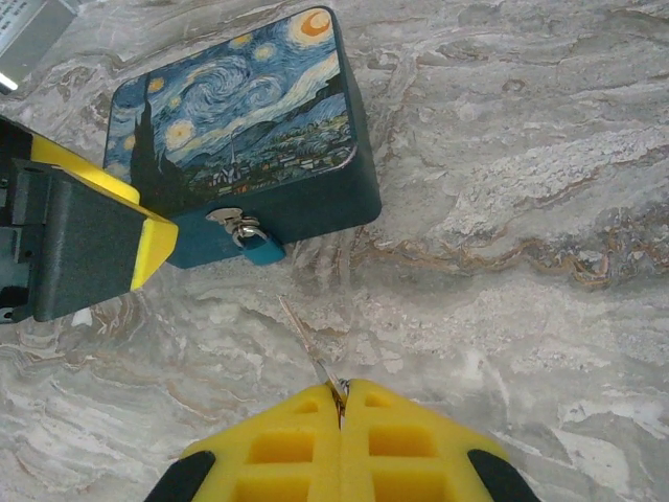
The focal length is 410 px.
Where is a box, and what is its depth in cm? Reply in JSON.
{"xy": [241, 114], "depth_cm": 25.1}
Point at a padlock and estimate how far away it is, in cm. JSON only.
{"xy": [263, 248], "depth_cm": 27.7}
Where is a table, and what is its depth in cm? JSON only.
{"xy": [523, 157], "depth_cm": 26.5}
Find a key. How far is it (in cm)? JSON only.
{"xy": [320, 366], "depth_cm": 25.7}
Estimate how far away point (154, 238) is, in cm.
18.3
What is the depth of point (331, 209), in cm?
25.7
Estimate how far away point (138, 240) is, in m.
0.176
